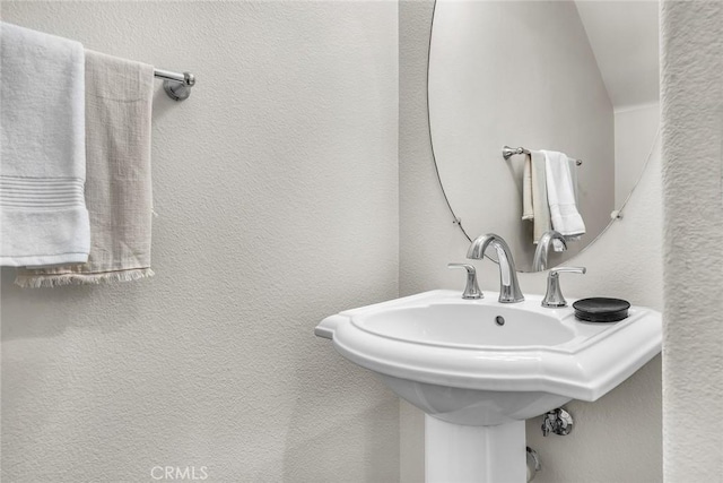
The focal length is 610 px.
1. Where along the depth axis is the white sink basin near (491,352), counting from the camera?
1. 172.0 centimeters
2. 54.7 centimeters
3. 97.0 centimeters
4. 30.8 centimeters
3. 97.0 centimeters
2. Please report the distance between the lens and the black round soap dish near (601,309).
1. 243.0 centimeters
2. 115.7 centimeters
2. 115.7 centimeters
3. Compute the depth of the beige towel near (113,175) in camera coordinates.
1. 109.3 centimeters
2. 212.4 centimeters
1. 109.3 centimeters
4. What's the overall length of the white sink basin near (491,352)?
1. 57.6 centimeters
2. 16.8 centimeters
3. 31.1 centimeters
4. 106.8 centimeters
1. 57.6 centimeters
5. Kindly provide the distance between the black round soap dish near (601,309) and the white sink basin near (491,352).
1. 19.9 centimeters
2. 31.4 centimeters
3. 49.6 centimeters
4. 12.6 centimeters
2. 31.4 centimeters
